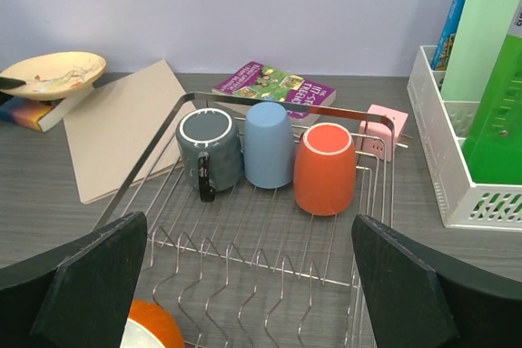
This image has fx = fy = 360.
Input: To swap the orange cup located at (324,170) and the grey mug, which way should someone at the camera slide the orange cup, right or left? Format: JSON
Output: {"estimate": "left"}
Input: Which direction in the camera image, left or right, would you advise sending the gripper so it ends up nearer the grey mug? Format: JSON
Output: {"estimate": "left"}
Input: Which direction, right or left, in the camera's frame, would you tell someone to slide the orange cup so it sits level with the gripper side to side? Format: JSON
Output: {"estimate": "left"}
